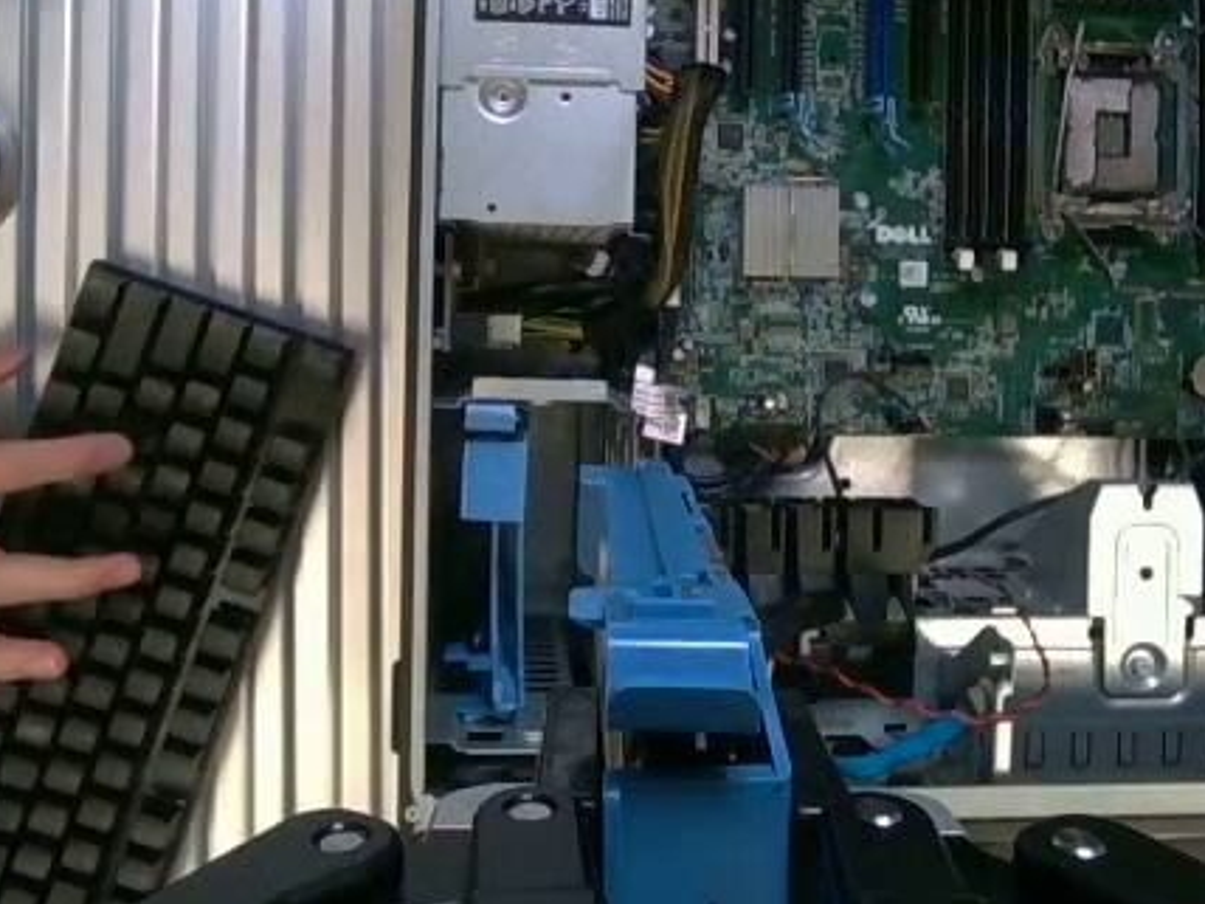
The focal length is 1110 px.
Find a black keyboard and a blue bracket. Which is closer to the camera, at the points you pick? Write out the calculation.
Black keyboard: pixel (38, 823), depth ≈ 46.7 cm
Blue bracket: pixel (694, 739), depth ≈ 11.2 cm
Compare the depths: 11.2 < 46.7
Closer to the camera: blue bracket
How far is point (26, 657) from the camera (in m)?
0.433
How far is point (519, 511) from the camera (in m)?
0.367
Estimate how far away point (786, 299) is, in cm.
50.8
